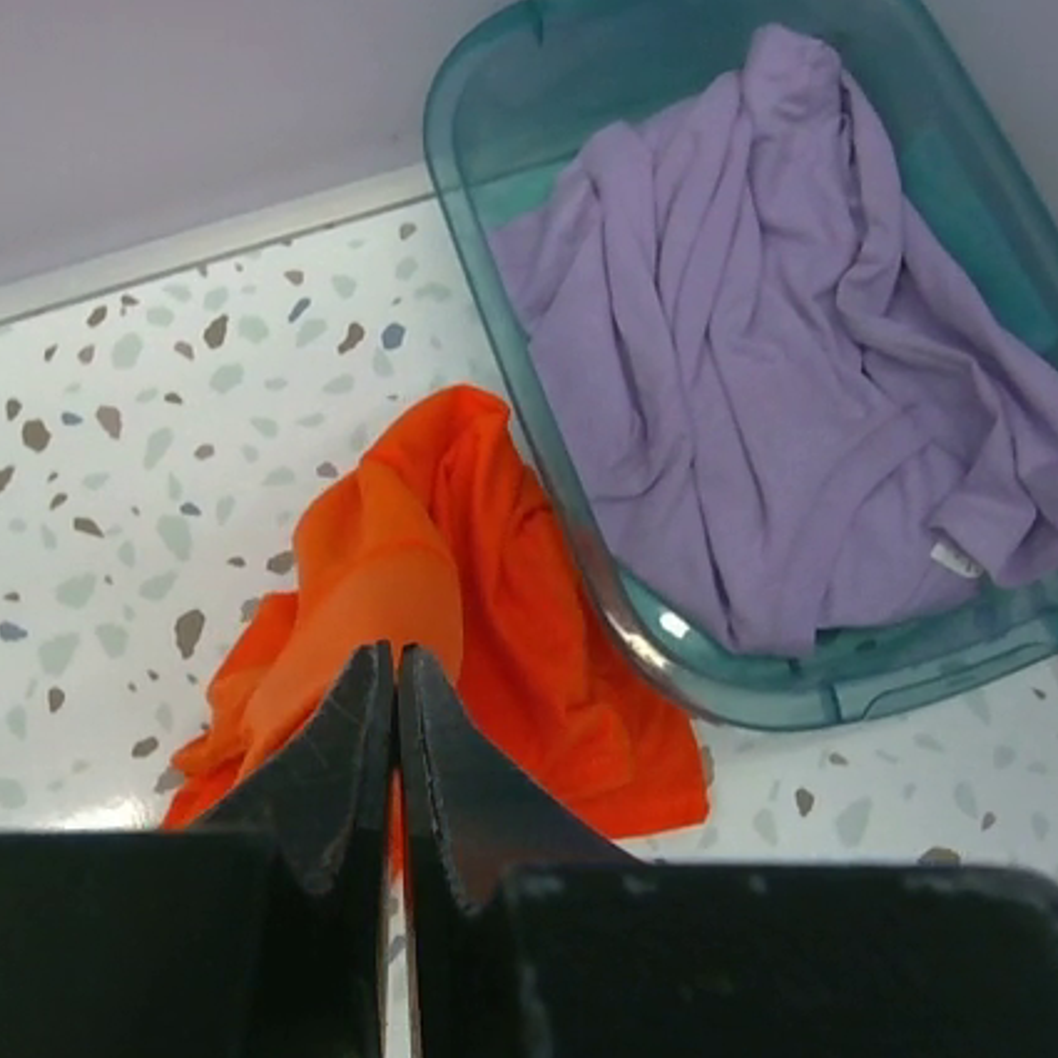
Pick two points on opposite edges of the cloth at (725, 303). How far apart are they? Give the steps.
Physical size ~ 29.3 cm
Edge pixels: (598, 133), (952, 605)
Apparent size = sqrt((952 - 598)**2 + (605 - 133)**2) = 590 px
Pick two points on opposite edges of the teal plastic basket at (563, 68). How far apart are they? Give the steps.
Physical size ~ 25.5 cm
Edge pixels: (528, 436), (1049, 218)
Apparent size = sqrt((1049 - 528)**2 + (436 - 218)**2) = 565 px
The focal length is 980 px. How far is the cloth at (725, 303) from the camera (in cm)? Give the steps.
Distance from the camera = focal length * physical size / apparent size = 980 * 29.3 / 590 = 48.7 cm
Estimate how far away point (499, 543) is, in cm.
45.3
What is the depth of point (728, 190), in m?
0.491
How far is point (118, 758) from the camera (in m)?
0.476
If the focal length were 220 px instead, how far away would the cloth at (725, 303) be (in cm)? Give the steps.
Distance from the camera = focal length * physical size / apparent size = 220 * 29.3 / 590 = 10.9 cm
